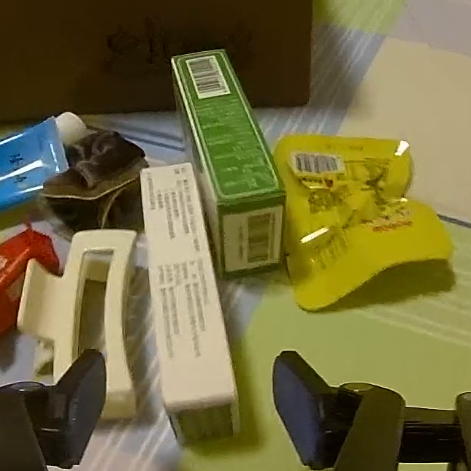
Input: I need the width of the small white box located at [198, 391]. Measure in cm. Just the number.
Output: 2.6
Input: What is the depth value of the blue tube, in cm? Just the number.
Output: 30.1
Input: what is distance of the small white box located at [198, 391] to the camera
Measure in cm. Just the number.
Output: 18.6
